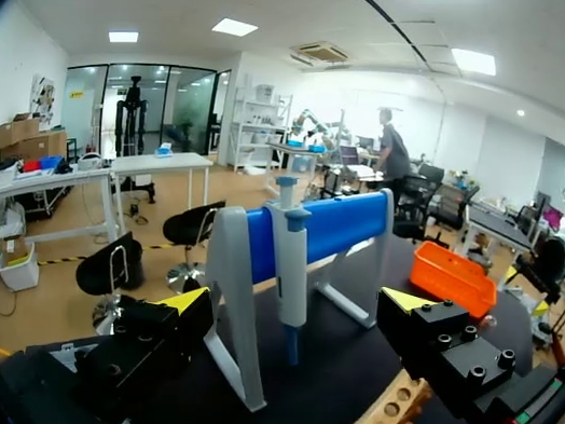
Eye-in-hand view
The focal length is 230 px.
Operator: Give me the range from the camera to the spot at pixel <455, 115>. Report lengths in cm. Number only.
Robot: 362.2
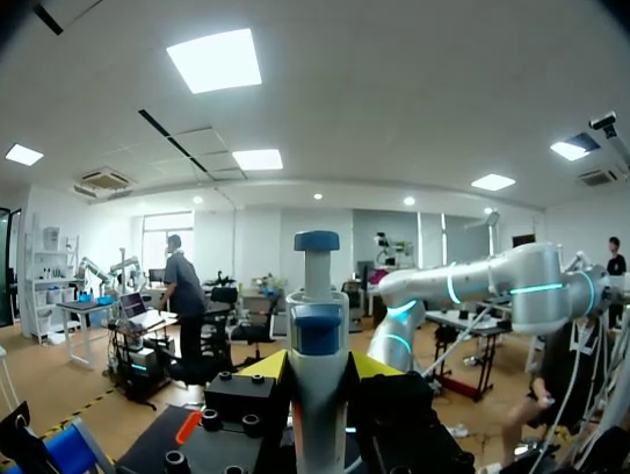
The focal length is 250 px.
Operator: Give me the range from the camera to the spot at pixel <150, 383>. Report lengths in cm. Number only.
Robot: 180.2
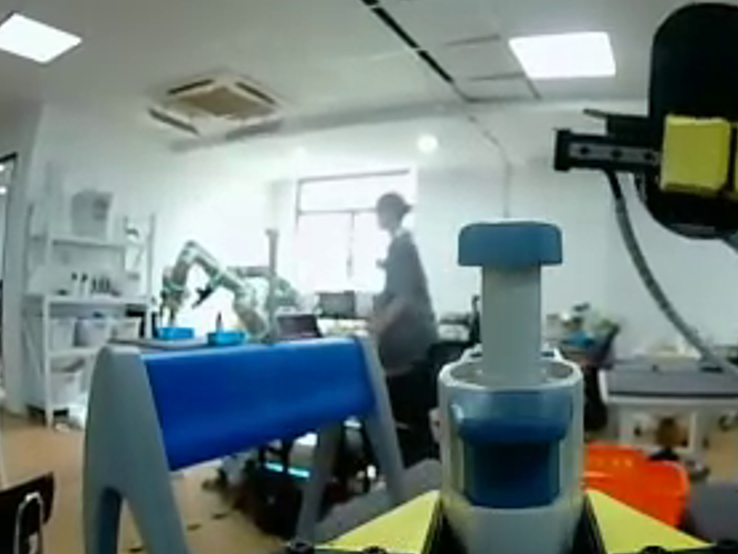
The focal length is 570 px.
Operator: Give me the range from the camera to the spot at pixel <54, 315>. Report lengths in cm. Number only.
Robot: 413.1
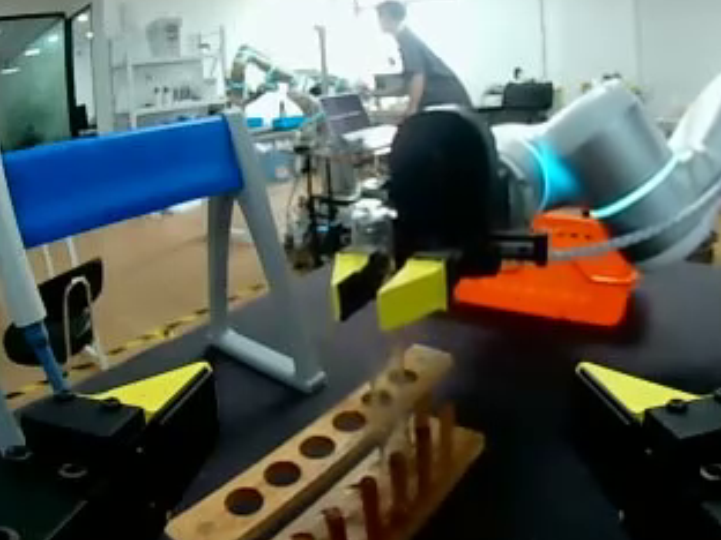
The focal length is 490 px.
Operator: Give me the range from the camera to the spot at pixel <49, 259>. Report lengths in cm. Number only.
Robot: 199.0
